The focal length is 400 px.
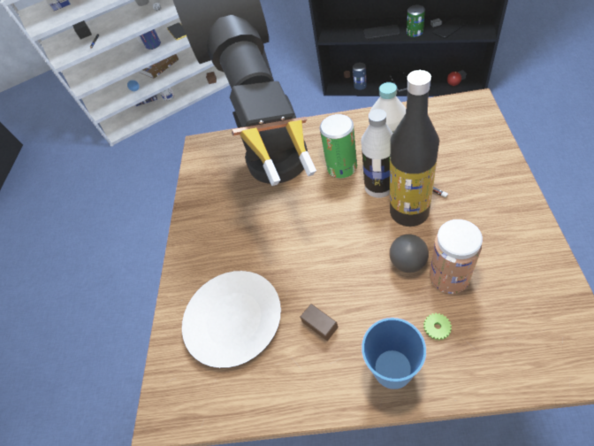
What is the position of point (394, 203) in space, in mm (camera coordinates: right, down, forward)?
(178, -35, 721)

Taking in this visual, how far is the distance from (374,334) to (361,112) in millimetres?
574

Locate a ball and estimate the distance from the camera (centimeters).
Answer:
(408, 253), 64.9 centimeters

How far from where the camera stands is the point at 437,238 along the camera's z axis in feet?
1.917

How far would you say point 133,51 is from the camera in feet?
6.923

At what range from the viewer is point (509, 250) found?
684mm

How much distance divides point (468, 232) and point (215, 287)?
44.4 cm

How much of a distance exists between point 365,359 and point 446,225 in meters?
0.230

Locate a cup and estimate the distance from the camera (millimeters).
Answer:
[393, 351], 622 millimeters

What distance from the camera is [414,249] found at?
65.0 cm

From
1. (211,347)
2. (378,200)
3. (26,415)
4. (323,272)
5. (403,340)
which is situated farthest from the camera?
(26,415)

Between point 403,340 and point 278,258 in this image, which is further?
point 278,258

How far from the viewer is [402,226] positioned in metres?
0.754

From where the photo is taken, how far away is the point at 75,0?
1864 mm

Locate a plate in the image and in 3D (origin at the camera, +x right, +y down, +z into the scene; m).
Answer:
(231, 319), at (-0.113, 0.166, 0.708)

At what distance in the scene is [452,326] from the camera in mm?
630

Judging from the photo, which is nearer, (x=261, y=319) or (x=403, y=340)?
(x=403, y=340)

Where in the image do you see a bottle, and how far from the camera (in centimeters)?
[376, 155], 70.5 centimeters

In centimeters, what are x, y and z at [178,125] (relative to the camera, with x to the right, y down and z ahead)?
(-63.2, -52.4, 220.6)

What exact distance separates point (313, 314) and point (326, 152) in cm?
32.4

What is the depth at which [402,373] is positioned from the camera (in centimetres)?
60.1
